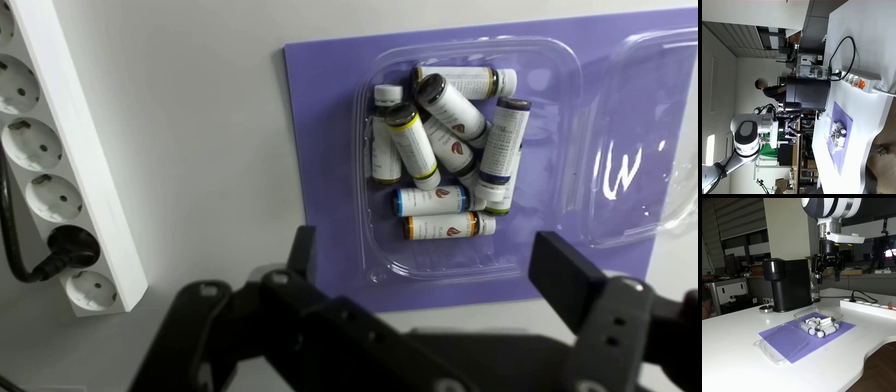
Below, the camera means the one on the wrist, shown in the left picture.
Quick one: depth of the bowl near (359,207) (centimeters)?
35.8 centimeters
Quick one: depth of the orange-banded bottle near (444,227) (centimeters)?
34.1 centimeters
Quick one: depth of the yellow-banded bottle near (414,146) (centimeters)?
29.6 centimeters
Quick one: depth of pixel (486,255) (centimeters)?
38.1 centimeters
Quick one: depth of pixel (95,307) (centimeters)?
34.5 centimeters
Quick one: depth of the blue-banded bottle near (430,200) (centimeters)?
33.2 centimeters
